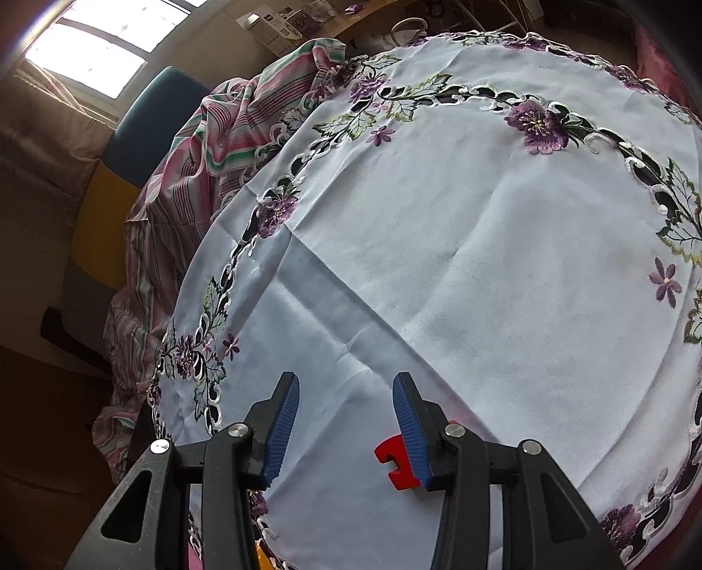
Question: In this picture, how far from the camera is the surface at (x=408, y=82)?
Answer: 0.232 metres.

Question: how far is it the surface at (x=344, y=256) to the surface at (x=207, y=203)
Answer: 0.335 metres.

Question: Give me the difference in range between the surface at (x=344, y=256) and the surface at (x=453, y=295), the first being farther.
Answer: 0.057 metres.

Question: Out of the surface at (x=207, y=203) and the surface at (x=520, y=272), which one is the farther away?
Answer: The surface at (x=207, y=203).

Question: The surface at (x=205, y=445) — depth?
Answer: 0.070 metres.

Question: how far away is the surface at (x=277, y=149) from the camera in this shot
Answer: 0.345 metres.

